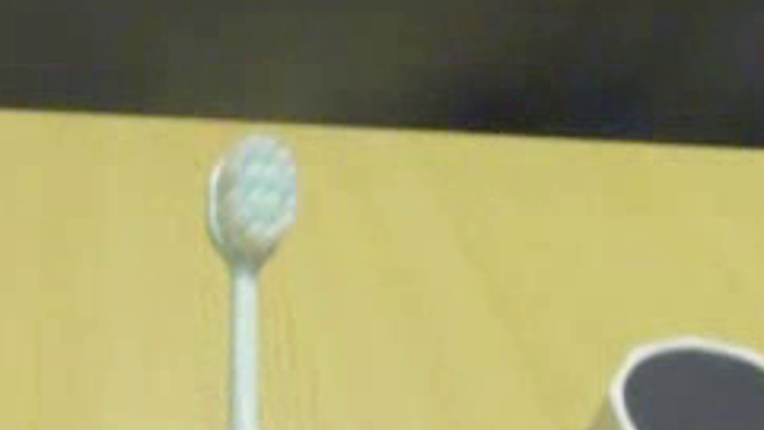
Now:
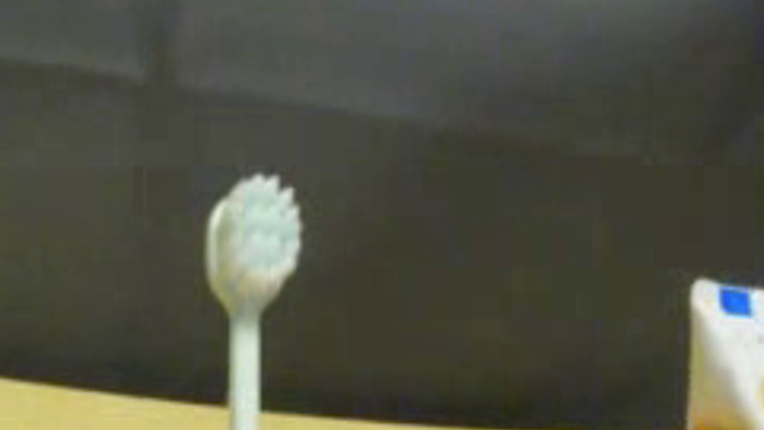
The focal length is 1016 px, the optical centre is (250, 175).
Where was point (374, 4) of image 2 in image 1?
out of view
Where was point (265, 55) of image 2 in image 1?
out of view
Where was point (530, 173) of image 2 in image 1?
out of view
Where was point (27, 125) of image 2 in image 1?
out of view
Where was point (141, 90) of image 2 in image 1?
out of view
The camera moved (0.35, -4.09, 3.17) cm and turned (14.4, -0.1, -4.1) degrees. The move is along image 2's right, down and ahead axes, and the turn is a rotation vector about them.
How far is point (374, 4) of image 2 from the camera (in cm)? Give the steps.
Same point in image 1: out of view, so can't triangulate
Depth by eye ~ 72.1 cm
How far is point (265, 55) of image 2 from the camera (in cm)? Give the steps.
Same point in image 1: out of view, so can't triangulate
Depth by eye ~ 72.8 cm
